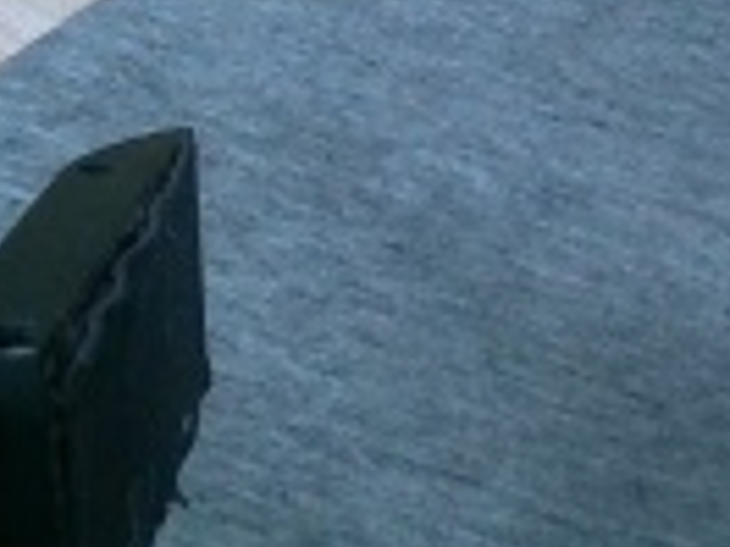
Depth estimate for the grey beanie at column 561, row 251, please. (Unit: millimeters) 131 mm
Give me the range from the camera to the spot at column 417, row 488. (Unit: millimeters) 124 mm
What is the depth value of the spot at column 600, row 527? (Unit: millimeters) 122 mm
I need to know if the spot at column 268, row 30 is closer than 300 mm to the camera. yes
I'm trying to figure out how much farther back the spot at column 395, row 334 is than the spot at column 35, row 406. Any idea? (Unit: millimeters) 61 mm
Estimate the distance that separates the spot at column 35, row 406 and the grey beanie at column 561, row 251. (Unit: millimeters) 75 mm
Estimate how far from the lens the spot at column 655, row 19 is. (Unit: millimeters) 141 mm
